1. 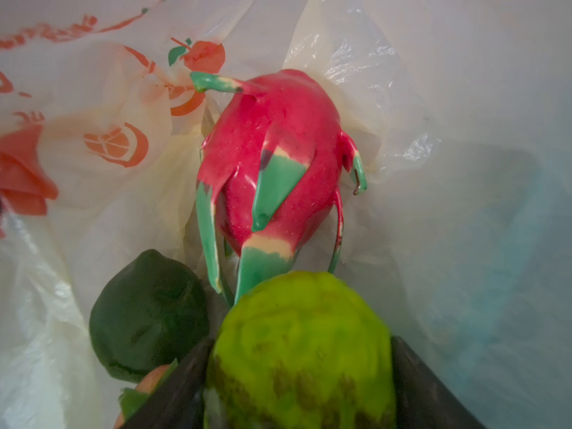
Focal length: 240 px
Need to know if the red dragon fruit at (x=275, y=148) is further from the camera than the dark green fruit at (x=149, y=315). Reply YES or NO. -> NO
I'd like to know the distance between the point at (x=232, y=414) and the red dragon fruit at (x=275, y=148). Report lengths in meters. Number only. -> 0.097
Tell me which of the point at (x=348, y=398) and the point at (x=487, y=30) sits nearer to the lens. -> point at (x=348, y=398)
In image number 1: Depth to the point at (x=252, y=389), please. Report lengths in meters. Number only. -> 0.069
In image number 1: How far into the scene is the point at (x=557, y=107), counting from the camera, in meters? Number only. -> 0.200
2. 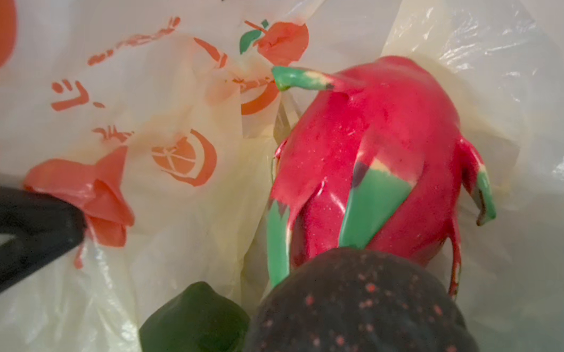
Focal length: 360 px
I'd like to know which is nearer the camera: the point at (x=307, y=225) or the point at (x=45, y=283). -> point at (x=45, y=283)
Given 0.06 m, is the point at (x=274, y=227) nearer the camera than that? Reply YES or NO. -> NO
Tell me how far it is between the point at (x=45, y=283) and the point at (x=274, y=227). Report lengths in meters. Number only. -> 0.070
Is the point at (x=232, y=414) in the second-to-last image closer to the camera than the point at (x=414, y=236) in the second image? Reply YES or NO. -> YES
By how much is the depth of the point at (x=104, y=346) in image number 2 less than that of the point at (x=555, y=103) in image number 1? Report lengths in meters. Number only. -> 0.080
